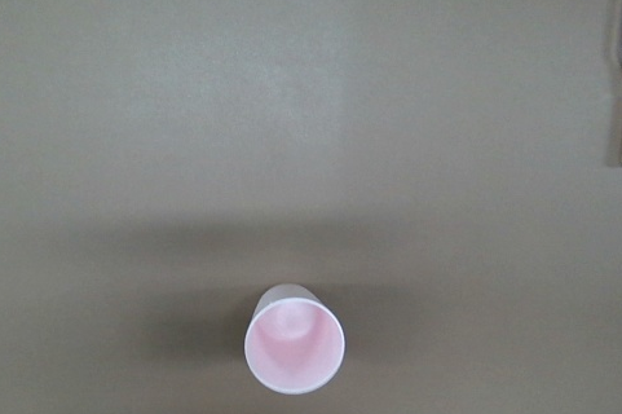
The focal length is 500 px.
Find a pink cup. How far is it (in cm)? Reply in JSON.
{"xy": [295, 339], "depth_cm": 46.1}
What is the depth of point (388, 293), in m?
0.460
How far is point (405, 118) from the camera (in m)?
0.424
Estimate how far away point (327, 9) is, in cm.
40.1
